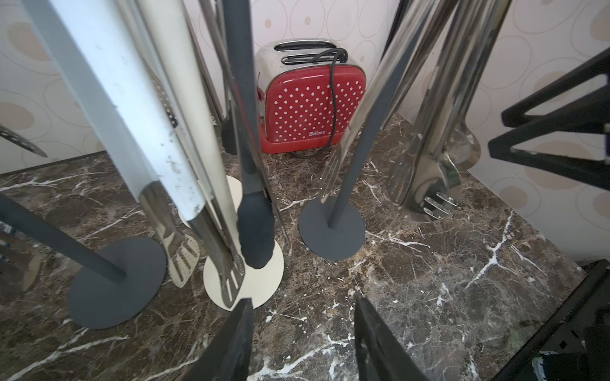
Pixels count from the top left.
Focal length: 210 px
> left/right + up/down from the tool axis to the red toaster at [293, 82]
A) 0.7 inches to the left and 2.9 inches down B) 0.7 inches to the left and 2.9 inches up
B
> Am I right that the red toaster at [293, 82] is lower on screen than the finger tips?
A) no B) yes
A
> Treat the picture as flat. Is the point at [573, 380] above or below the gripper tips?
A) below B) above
A
